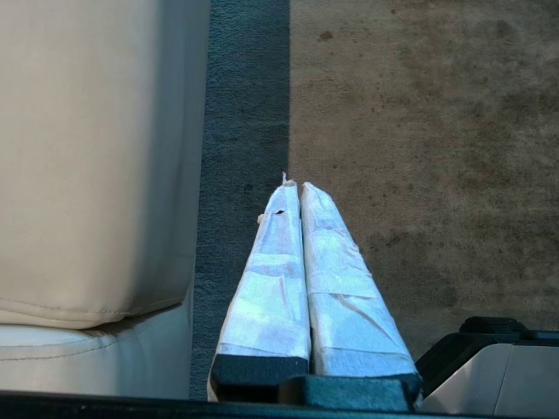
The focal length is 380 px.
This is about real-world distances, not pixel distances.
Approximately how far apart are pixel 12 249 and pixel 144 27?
17.5 centimetres

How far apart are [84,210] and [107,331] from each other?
8.4cm

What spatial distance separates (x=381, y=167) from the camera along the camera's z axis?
69.4 cm

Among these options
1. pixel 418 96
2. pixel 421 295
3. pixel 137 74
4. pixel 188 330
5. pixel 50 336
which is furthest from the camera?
pixel 418 96

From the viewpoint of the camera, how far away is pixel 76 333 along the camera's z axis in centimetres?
23.4

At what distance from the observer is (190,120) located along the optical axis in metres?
0.352

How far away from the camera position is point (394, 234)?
2.212 ft

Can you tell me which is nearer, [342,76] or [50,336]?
[50,336]

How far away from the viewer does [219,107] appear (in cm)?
70.6

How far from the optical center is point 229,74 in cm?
71.8

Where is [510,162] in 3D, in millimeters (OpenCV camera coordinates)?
(417, -84, 700)

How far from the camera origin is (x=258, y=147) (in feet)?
2.281

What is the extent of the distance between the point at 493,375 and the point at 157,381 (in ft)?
1.109

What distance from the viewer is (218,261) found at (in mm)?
658

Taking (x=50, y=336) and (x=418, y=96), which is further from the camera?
(x=418, y=96)

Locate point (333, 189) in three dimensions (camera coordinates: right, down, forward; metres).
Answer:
(0.095, -0.035, 0.681)

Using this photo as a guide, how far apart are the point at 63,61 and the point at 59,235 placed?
0.115 meters

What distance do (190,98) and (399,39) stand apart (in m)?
0.550

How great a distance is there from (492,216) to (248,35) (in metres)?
0.562

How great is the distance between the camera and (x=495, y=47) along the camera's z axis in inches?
29.02

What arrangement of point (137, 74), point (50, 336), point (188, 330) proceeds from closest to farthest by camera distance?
point (50, 336) → point (137, 74) → point (188, 330)

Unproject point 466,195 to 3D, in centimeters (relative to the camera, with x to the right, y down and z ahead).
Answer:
(33.3, -2.5, 68.8)

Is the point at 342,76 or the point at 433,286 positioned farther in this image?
the point at 342,76
